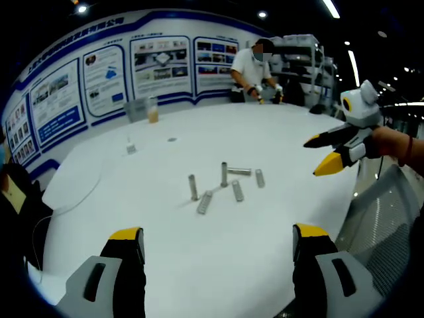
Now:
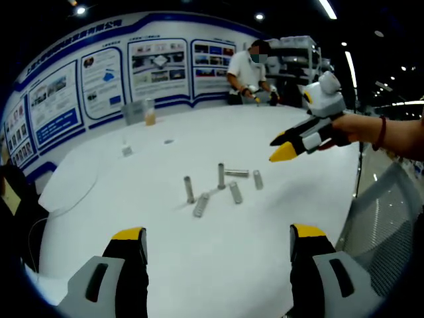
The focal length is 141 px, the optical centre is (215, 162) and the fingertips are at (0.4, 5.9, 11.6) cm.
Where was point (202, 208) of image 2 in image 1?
[206, 206]
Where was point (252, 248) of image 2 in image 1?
[253, 244]
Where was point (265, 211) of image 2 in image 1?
[267, 209]
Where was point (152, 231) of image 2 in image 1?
[153, 230]
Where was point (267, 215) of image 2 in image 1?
[269, 213]
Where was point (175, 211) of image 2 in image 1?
[179, 209]
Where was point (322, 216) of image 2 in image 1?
[321, 215]
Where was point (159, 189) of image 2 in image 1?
[163, 187]
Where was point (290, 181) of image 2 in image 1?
[292, 179]
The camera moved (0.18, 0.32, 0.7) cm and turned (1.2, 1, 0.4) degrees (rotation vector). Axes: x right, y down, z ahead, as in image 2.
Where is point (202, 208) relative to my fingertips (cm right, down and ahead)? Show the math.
Same point in image 1: (206, 206)
Lens distortion: small
With the camera's turn undone = (206, 206) rotated by (-1.2, -1, -0.4) degrees = (204, 209)
Shift in x = 204 - 202 = 2 px, too small to triangulate
Depth: about 25.0 cm
Right of the camera: about -2.4 cm
Down from the camera: about 8.6 cm
Offset = (right, down, depth) - fingertips = (-2.4, 8.6, 25.0) - (0.4, 5.9, 11.6) = (-2.8, 2.7, 13.4) cm
Between the fingers? no
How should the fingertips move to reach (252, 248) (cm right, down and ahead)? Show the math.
Same point in image 1: (253, 244)
Lens distortion: too large to triangulate
Depth: about 17.8 cm
Right of the camera: about 5.5 cm
Down from the camera: about 12.8 cm
Offset = (right, down, depth) - fingertips = (5.5, 12.8, 17.8) - (0.4, 5.9, 11.6) = (5.1, 6.9, 6.2) cm
Between the fingers? no
